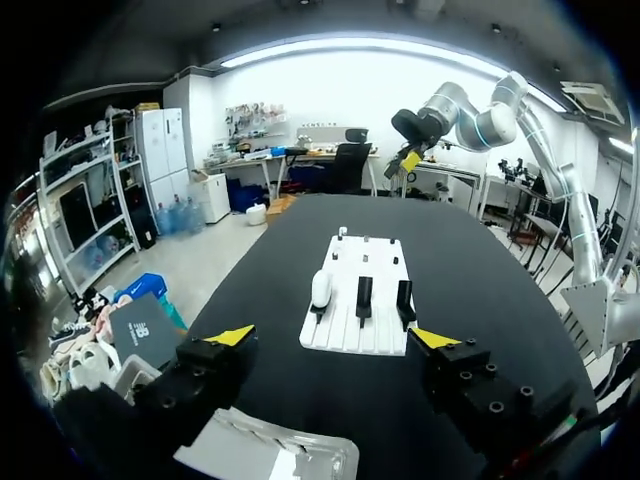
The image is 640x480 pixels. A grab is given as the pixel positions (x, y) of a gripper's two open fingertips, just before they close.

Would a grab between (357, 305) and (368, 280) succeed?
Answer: No

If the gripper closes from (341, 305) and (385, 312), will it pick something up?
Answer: Yes

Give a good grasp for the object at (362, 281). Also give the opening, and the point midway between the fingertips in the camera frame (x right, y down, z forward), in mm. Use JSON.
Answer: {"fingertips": [[348, 305], [377, 307]], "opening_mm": 42, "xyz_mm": [41, 79, 295]}

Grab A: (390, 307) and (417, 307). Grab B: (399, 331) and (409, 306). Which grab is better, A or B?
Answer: A

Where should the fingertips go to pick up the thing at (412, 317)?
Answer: [[391, 309], [417, 310]]

